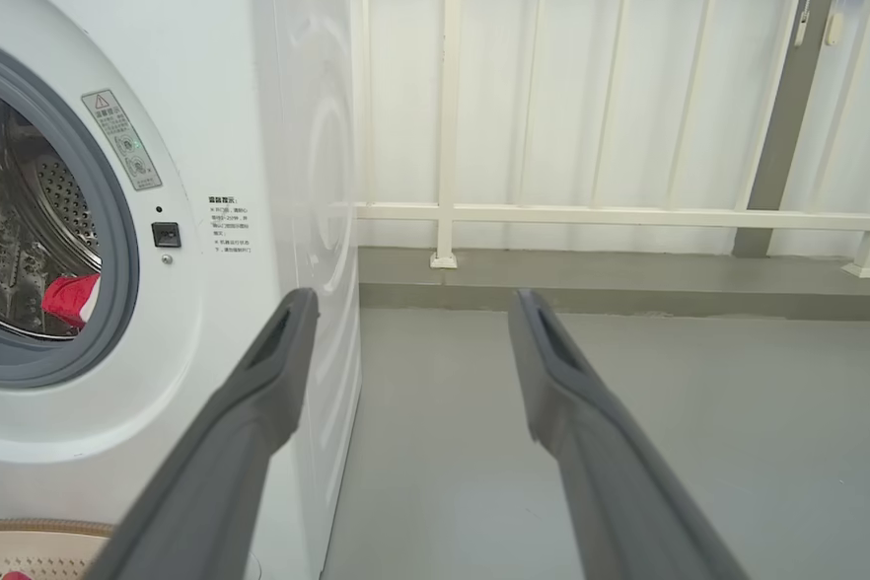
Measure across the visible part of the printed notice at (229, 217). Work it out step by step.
Real size ≈ 4.6 cm
Endpoints: (228, 196), (232, 253)
Size in pixels = √((232 - 228)² + (253 - 196)²) = 57 px
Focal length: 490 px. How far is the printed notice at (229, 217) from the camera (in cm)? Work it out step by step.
Distance = focal length × real size / size in pixels = 490 × 4.6 / 57 = 39.5 cm
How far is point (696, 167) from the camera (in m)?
1.38
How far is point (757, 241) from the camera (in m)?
1.44
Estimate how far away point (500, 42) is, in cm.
127.8
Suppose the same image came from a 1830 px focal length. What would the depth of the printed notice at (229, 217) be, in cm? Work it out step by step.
Distance = focal length × real size / size in pixels = 1830 × 4.6 / 57 = 147.7 cm
